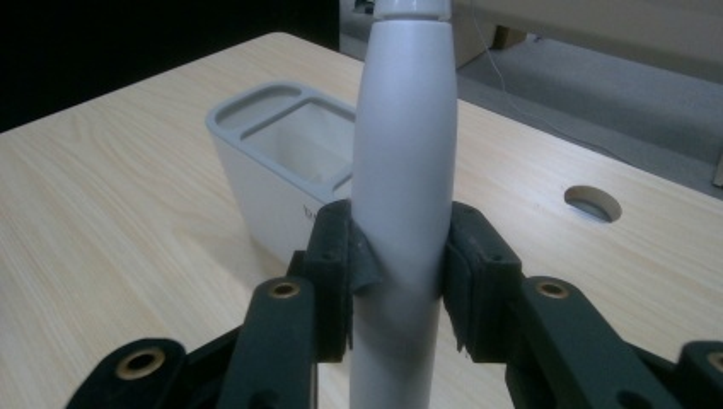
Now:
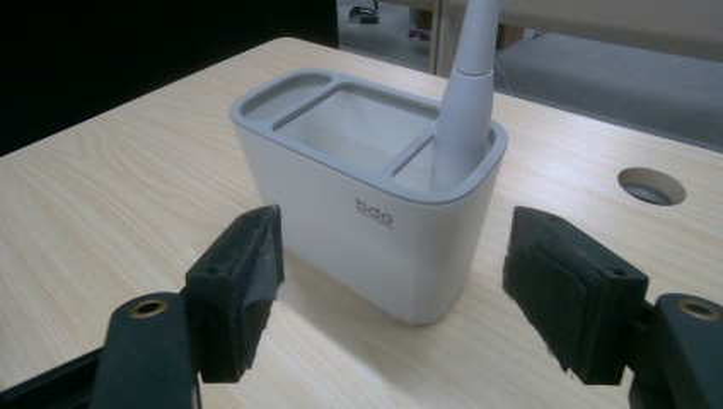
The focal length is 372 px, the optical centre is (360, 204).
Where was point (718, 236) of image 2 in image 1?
[639, 254]
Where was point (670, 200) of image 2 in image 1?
[610, 218]
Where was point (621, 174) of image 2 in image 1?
[568, 191]
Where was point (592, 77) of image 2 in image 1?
[588, 84]
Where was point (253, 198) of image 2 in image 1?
[230, 192]
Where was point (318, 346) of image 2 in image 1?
hidden
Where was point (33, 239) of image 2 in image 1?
[25, 215]
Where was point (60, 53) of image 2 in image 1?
[59, 29]
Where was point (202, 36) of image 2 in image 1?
[202, 19]
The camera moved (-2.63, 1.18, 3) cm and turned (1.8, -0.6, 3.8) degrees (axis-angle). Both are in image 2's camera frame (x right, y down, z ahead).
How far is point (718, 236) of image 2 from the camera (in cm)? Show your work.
Same point in image 1: (639, 254)
Lens distortion: small
Without the rotation = (639, 254) rotated by (-1.8, 0.6, -3.8) degrees = (649, 247)
Parallax in x = 649 - 718 = -69 px
Pixels from centre = 649 - 360 = 289 px
Depth = (focal length × move right - pixels from centre × move ahead) / parallax = (372 × (-2.63) - 289 × 3) / (-69) = (-978.36 - 867) / (-69) = -1845.36 / (-69) = 26.7 cm
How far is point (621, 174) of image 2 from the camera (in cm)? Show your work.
Same point in image 1: (568, 191)
Lens distortion: small
Without the rotation = (568, 191) rotated by (-1.8, 0.6, -3.8) degrees = (572, 189)
Parallax in x = 572 - 621 = -49 px
Pixels from centre = 572 - 360 = 212 px
Depth = (focal length × move right - pixels from centre × move ahead) / parallax = (372 × (-2.63) - 212 × 3) / (-49) = (-978.36 - 636) / (-49) = -1614.36 / (-49) = 32.9 cm
